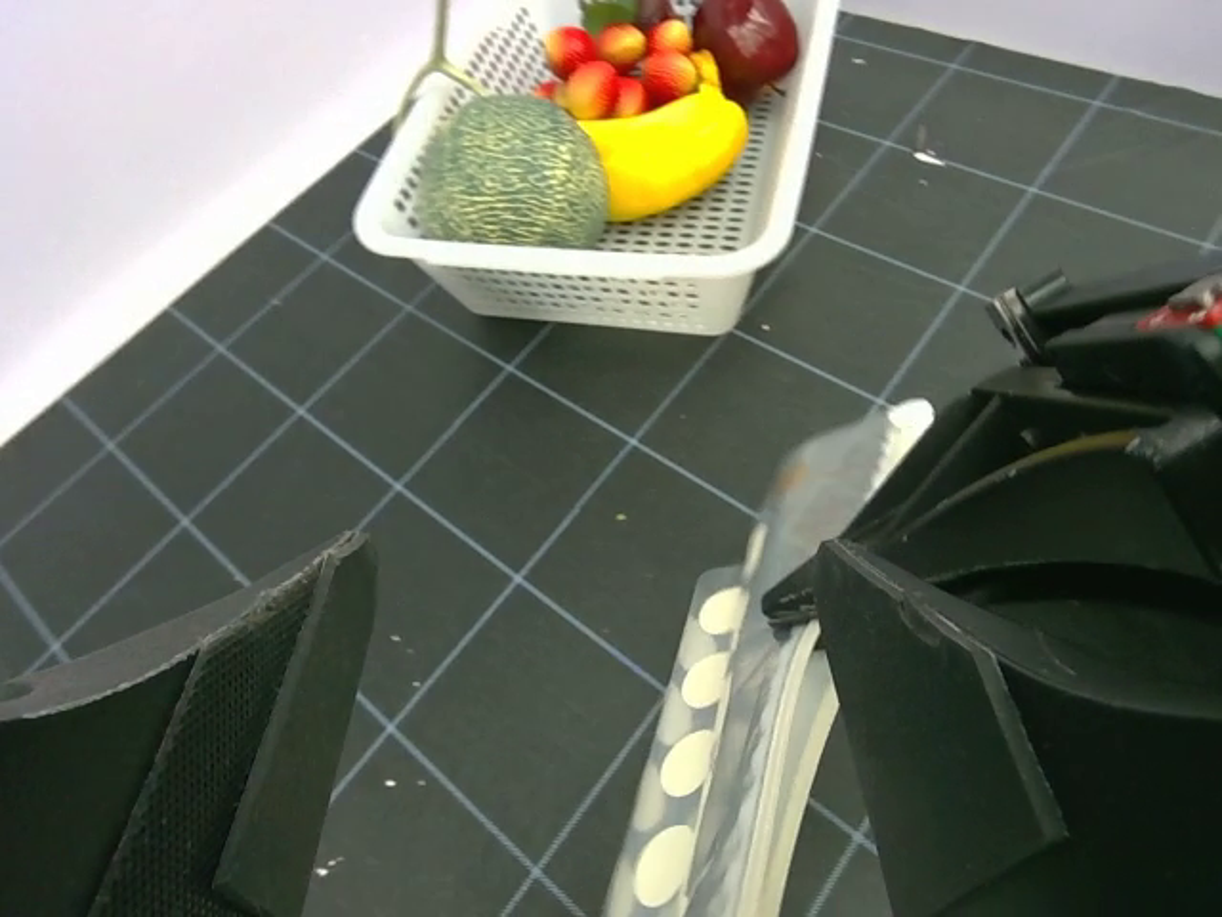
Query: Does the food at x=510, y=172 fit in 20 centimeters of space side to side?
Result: Yes
